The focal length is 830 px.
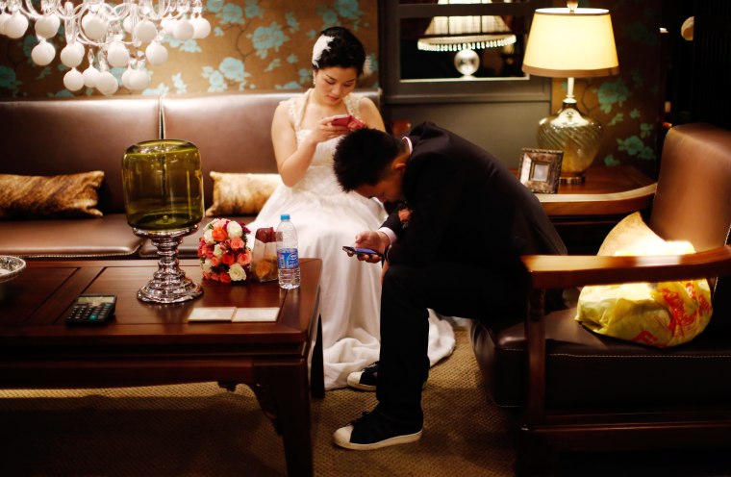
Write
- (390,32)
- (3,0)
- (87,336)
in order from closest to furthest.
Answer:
(87,336) → (3,0) → (390,32)

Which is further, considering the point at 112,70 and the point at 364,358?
the point at 112,70

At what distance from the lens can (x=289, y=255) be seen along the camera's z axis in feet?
8.04

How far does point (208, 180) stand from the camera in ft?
12.2

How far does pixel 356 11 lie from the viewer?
12.6 ft

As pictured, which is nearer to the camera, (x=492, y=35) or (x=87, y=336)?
(x=87, y=336)

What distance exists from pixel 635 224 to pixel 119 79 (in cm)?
249

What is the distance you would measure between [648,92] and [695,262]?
6.47 ft

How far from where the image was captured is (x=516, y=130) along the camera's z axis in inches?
158

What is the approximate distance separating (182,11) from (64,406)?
1.39 metres

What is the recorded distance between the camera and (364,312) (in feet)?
10.4

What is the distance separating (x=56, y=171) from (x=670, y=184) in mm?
2597

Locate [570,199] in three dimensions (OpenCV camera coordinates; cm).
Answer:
(79, -15, 322)

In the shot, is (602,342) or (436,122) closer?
(602,342)

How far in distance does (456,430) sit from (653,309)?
742mm

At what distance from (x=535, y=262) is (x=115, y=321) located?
3.72 feet

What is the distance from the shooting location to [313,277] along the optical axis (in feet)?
8.43

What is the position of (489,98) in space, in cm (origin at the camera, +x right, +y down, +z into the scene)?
(59, -67, 398)

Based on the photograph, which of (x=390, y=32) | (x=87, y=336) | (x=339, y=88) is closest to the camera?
(x=87, y=336)

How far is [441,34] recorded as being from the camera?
4.16 meters

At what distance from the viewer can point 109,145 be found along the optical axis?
3.73 metres

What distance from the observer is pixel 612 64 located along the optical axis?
343cm

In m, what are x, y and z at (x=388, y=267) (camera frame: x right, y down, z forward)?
(0.07, 0.09, 2.56)
